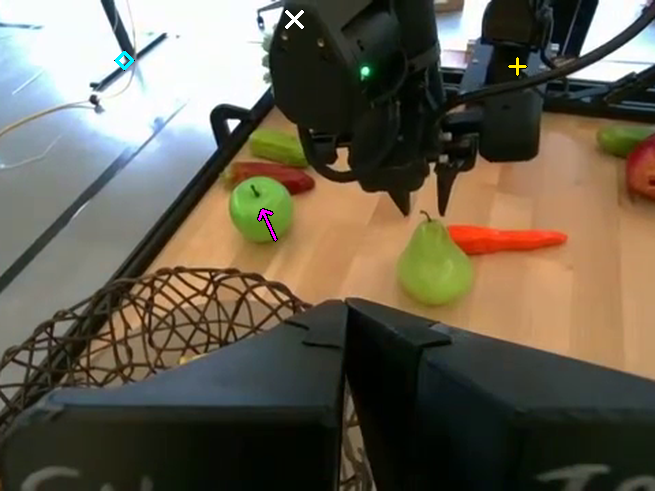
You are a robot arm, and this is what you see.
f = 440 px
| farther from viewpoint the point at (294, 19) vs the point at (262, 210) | the point at (262, 210) |
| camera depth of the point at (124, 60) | 3.07 m |
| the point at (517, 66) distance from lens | 0.57 m |
